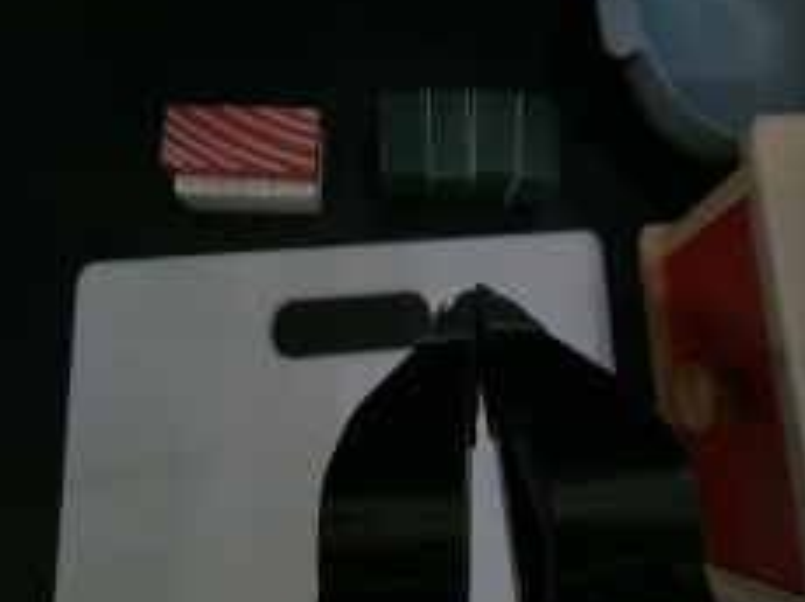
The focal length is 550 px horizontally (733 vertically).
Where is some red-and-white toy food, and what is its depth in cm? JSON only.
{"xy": [239, 148], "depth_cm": 28.7}
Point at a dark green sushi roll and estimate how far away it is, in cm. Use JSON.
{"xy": [467, 138], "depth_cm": 28.4}
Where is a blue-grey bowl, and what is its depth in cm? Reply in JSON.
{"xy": [740, 12], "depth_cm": 35.4}
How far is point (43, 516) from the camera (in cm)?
26.6
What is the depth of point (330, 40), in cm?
33.7
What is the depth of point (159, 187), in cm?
30.8
